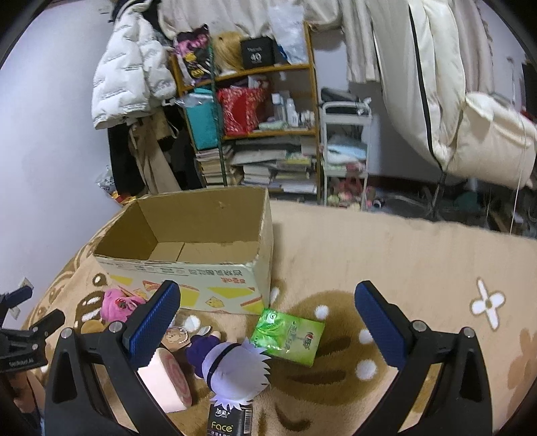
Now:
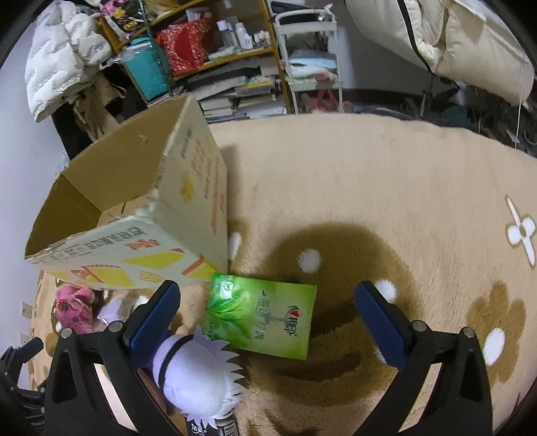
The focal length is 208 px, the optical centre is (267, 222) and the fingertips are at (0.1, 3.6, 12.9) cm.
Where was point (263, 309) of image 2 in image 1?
[292, 331]
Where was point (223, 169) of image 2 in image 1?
[272, 241]
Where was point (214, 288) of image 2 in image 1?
[263, 316]
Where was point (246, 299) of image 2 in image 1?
[283, 324]
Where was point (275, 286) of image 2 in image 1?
[300, 320]
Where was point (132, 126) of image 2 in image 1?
[216, 193]
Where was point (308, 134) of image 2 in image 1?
[334, 226]
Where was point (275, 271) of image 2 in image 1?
[299, 314]
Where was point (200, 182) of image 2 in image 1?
[267, 251]
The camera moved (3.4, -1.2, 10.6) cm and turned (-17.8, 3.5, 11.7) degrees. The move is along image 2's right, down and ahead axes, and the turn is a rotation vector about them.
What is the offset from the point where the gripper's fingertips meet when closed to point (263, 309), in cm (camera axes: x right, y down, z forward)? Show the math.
In image 1: (292, 331)
Lens distortion: too large to triangulate
Depth ≈ 13.1 cm
Right of the camera ≈ -0.3 cm
Down from the camera ≈ 5.8 cm
Offset = (right, down, depth) − fingertips = (-0.3, 5.8, 13.1) − (0.1, 3.6, 12.9) = (-0.4, 2.2, 0.2) cm
Between the fingers? no
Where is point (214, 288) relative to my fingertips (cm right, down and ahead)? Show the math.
In image 1: (263, 316)
Lens distortion: too large to triangulate
Depth ≈ 14.3 cm
Right of the camera ≈ -3.9 cm
Down from the camera ≈ 4.8 cm
Offset = (right, down, depth) − fingertips = (-3.9, 4.8, 14.3) − (0.1, 3.6, 12.9) = (-4.0, 1.2, 1.4) cm
Between the fingers? maybe
